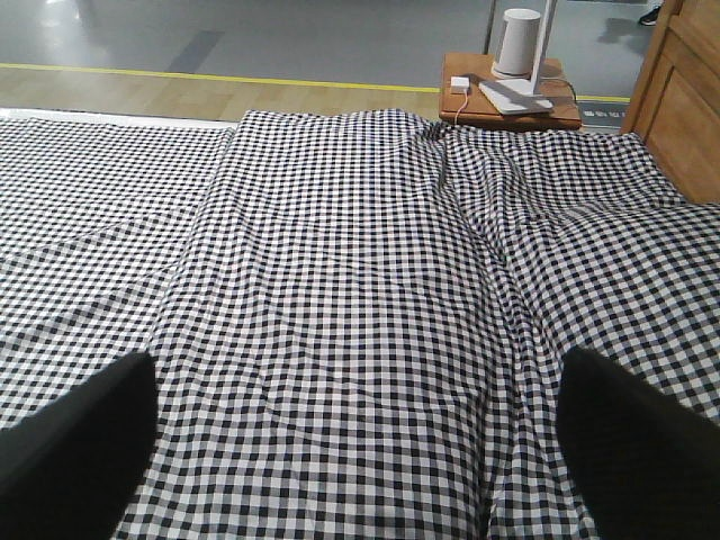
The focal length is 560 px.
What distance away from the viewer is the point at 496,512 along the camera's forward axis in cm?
67.4

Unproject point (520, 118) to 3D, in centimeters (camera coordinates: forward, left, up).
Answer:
(159.2, -44.3, 38.2)

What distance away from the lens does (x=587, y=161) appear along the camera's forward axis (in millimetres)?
1319

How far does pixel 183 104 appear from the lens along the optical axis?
2.84 m

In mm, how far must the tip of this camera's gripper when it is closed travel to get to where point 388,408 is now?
605

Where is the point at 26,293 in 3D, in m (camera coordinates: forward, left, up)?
(0.992, 0.598, -0.071)

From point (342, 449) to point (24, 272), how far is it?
73.7 centimetres

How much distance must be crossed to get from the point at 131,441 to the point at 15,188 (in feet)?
4.53

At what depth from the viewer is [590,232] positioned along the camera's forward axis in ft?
3.00

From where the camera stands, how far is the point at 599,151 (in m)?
1.34

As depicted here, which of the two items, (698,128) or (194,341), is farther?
(698,128)

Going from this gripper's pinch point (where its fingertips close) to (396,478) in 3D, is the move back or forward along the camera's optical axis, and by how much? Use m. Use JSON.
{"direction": "forward", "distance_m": 0.511}

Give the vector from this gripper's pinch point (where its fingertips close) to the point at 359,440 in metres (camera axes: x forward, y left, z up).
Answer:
(0.544, 0.006, -0.193)

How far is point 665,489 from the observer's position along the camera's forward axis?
0.09 meters

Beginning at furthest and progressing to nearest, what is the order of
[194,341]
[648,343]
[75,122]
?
[75,122] → [194,341] → [648,343]

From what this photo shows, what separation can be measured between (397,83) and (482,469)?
271.0 centimetres

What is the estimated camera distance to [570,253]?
0.90 metres

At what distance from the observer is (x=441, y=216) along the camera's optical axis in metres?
1.05

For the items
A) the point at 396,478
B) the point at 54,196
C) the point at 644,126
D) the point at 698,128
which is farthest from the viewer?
the point at 644,126

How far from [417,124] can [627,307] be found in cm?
72.1

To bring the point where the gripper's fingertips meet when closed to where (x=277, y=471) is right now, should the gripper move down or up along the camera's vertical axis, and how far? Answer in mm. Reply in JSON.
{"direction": "down", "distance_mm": 219}

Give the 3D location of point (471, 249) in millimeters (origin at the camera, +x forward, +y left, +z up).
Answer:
(1016, -197, 7)

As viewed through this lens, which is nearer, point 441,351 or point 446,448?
point 446,448

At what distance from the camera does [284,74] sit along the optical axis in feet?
10.48

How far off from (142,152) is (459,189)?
795 mm

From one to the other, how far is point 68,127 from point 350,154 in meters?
0.81

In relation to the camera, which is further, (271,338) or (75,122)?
(75,122)
